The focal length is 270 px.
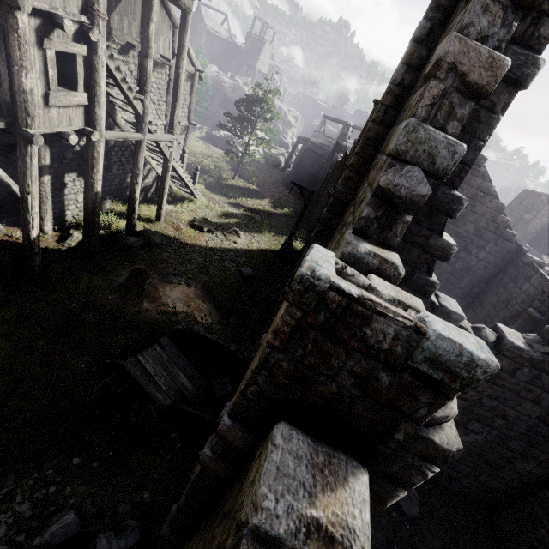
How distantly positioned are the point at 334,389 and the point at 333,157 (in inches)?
1085

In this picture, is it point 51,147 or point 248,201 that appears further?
point 248,201

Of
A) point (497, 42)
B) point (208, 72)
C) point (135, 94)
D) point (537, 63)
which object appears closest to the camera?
point (497, 42)

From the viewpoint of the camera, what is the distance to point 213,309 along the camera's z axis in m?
12.4

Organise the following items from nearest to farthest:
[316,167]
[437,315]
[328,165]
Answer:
[437,315] < [328,165] < [316,167]

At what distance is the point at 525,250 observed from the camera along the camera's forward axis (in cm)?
1420

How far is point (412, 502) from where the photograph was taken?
8.86 metres

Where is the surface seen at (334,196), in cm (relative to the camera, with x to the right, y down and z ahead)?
(138, -179, 626)

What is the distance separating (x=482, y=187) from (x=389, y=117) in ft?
36.8

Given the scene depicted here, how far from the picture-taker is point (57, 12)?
6840 mm

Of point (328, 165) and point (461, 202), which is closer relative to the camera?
point (461, 202)

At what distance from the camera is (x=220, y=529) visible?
7.47ft

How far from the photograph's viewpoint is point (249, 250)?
692 inches

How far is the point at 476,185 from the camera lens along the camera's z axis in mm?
13422

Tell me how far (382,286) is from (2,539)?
8173mm

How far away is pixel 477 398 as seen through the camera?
7824mm

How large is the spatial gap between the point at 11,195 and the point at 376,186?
10.8m

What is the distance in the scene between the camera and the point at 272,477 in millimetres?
1722

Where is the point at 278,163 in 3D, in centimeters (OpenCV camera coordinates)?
(52, -1483, 3666)

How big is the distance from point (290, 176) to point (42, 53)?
84.8 feet

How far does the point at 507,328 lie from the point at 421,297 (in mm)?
2668

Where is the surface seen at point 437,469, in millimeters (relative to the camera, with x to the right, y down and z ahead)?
(1394, 1673, 2354)

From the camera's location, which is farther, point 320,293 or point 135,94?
point 135,94
